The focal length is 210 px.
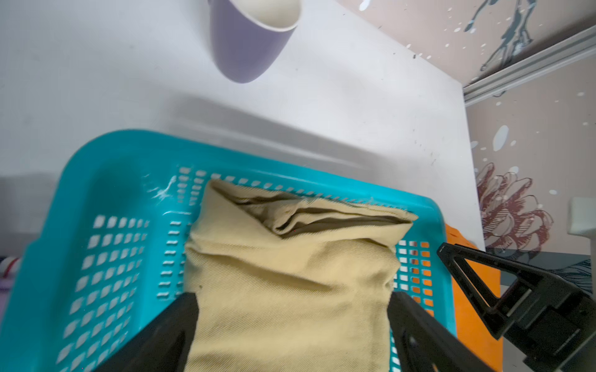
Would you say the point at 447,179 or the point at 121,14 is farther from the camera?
the point at 447,179

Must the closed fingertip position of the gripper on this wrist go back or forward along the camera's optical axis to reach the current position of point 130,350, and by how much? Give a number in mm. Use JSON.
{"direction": "back", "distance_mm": 33}

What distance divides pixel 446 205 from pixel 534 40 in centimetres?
45.8

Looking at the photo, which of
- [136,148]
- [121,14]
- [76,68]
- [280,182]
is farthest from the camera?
[121,14]

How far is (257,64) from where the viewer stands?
9.02 inches

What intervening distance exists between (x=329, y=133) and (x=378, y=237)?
16.7 centimetres

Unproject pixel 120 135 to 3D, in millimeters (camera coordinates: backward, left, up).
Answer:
(-119, 100, 25)

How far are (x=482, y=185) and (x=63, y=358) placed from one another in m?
0.834

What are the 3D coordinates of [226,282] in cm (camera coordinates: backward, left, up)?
(-19.0, 6.2, -8.6)

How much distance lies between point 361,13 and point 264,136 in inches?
13.93

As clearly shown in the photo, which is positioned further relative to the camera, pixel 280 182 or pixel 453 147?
pixel 453 147

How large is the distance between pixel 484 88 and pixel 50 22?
882 millimetres

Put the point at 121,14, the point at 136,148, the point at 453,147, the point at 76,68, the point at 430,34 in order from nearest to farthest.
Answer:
the point at 136,148 → the point at 76,68 → the point at 121,14 → the point at 430,34 → the point at 453,147

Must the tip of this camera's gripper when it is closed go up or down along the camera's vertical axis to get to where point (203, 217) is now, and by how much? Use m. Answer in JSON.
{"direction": "up", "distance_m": 0.024}

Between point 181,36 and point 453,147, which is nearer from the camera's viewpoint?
point 181,36

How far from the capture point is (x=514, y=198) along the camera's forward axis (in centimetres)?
54.2

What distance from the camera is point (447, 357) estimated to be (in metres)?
0.062

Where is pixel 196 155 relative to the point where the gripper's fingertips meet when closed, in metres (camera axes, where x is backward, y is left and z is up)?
(-0.044, 0.066, 0.067)

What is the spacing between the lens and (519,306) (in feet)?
0.529

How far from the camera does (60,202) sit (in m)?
0.102

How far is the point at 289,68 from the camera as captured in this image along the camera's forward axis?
0.318 metres

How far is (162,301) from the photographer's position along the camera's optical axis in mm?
198

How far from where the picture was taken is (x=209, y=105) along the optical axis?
25.0cm

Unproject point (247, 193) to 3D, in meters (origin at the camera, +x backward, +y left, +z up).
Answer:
(-0.178, 0.040, -0.009)

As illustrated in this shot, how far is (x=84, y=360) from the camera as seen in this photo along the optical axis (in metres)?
0.124

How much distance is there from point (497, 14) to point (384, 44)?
0.253 m

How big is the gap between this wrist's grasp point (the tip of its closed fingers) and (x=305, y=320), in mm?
156
